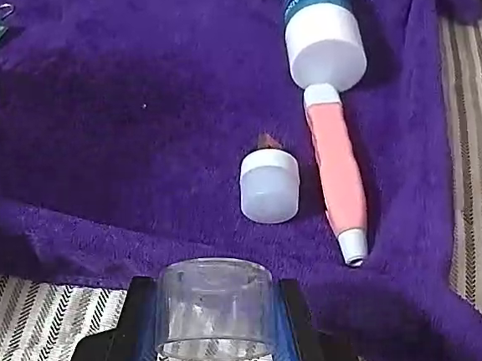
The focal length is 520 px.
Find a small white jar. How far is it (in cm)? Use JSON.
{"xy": [270, 186], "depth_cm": 19.3}
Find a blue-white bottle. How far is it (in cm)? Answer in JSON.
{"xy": [323, 22], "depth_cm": 22.4}
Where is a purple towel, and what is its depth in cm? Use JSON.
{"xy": [139, 97], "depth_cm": 25.8}
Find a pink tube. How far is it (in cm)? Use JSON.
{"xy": [335, 172], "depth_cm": 20.2}
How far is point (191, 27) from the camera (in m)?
0.286
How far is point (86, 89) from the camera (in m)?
0.267
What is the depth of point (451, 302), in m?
0.143
